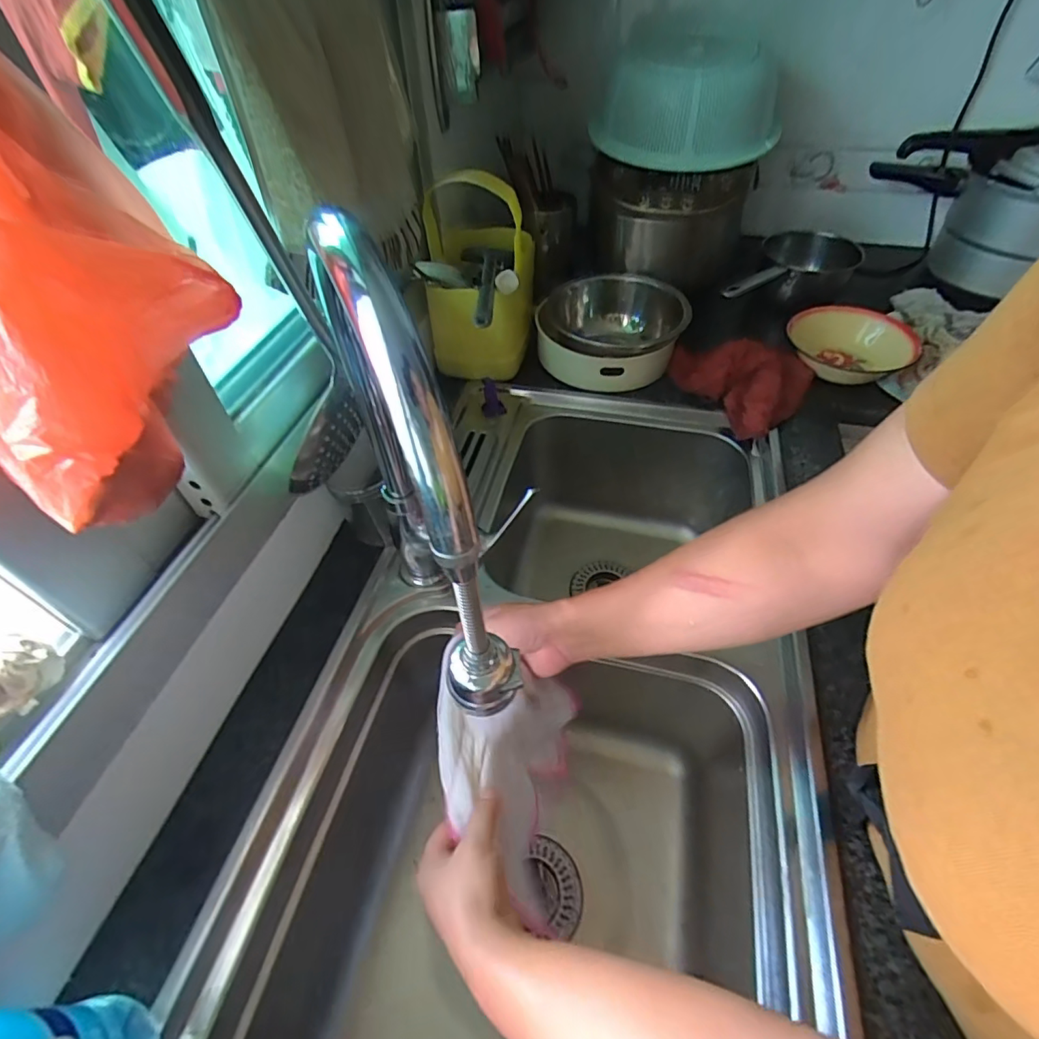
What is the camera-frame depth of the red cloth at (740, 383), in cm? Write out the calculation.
Edge pixels: (679, 346), (775, 428)
Physical size parallel to the image plane ≈ 17.7 cm
Size in the image = √((775 - 679)² + (428 - 346)²) = 126 px
Focal length ≈ 520 px
Distance from the camera = focal length × physical size / size in the image = 520 × 17.7 / 126 = 73.0 cm
